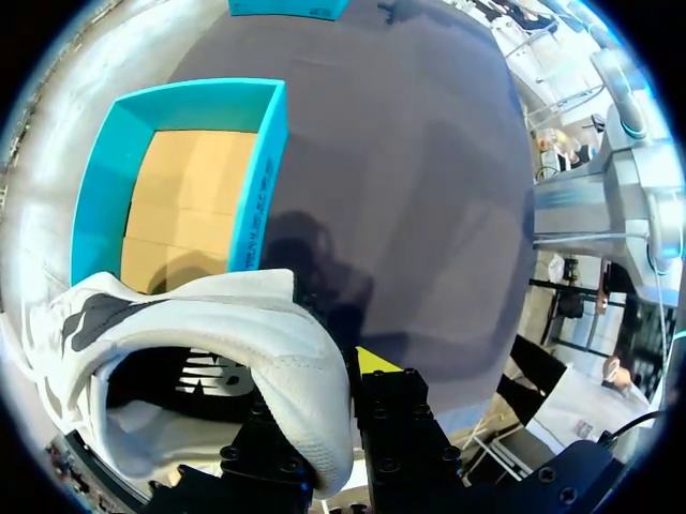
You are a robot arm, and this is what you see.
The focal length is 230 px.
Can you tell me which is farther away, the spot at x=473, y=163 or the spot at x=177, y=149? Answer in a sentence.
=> Checking the spot at x=473, y=163 against the spot at x=177, y=149, the farther from the camera turns out to be the spot at x=473, y=163.
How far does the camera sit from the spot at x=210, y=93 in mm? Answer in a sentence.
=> From the lens, the spot at x=210, y=93 is about 194 millimeters away.
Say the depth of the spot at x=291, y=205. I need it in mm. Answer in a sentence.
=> The camera's distance to the spot at x=291, y=205 comes out to 338 millimeters.
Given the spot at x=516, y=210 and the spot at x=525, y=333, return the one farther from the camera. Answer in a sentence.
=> Comparing how far the spot at x=516, y=210 and the spot at x=525, y=333 are from the camera, the farther is the spot at x=525, y=333.
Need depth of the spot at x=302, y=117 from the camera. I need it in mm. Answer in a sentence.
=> The estimated depth of the spot at x=302, y=117 from the camera is 331 millimeters.
